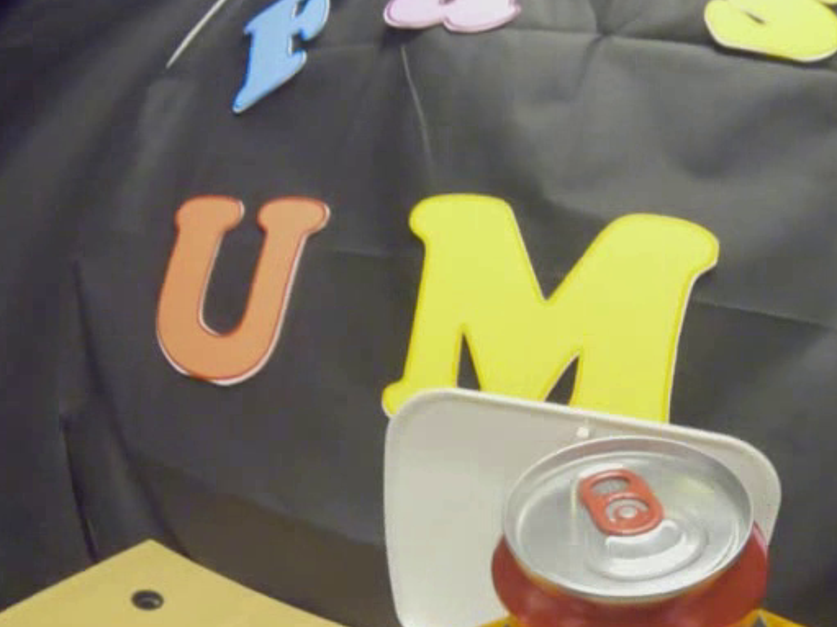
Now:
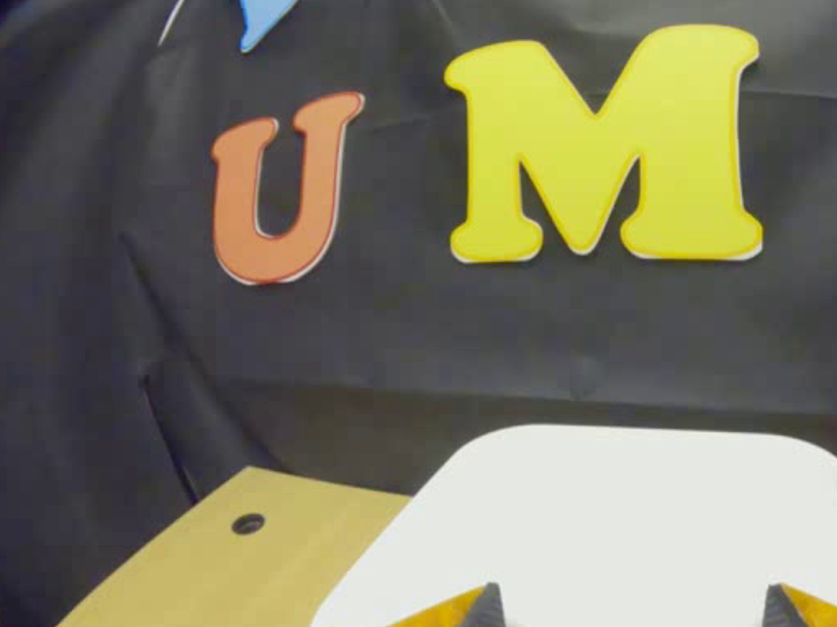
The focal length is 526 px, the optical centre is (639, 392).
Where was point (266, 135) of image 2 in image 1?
[229, 218]
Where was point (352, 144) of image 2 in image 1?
[308, 261]
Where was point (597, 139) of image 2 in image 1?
[542, 327]
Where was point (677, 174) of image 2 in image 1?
[611, 381]
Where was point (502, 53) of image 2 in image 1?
[469, 206]
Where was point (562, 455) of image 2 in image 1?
out of view
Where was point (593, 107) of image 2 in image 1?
[545, 290]
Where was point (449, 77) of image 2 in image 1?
[413, 220]
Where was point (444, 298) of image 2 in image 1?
[367, 449]
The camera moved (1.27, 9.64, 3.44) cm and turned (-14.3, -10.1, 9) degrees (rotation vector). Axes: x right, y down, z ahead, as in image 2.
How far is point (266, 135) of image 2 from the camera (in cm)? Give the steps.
Match in image 1: (229, 218)
Lens distortion: too large to triangulate
Depth by eye ≈ 52.2 cm
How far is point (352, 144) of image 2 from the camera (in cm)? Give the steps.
Match in image 1: (308, 261)
Lens distortion: too large to triangulate
Depth by eye ≈ 53.1 cm
